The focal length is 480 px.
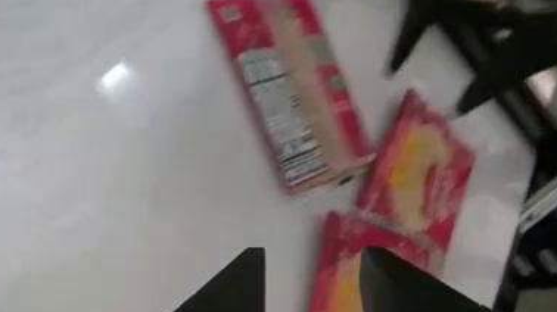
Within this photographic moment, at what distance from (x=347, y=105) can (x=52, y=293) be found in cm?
26.9

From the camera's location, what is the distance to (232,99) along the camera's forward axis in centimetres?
36.0

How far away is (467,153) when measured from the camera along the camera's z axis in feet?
1.589

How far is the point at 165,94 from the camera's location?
0.329 metres

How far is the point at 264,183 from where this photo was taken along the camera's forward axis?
0.355 m

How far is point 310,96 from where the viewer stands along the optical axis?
39.2cm

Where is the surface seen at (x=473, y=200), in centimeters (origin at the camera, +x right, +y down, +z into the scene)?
(20.3, 4.7, 49.8)

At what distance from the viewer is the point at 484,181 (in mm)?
518

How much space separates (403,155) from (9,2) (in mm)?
322

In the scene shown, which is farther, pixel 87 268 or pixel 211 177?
pixel 211 177

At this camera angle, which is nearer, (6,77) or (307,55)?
(6,77)

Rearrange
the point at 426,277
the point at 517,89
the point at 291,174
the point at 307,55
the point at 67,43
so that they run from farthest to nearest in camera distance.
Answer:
the point at 517,89, the point at 307,55, the point at 291,174, the point at 67,43, the point at 426,277

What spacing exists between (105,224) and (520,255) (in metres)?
0.643

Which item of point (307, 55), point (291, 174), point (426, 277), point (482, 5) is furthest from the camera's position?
point (482, 5)

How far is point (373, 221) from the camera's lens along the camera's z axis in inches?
15.30

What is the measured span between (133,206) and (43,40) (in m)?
0.115

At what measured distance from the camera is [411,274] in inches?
3.34

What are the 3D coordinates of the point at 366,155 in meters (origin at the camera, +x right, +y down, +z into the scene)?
(0.075, 0.000, 0.409)

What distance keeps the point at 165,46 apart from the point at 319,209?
16.8 centimetres

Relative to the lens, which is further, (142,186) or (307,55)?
(307,55)

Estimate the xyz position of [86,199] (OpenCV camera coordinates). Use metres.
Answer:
(-0.114, 0.026, 0.279)

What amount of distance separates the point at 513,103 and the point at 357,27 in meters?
0.248

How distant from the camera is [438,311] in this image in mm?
70
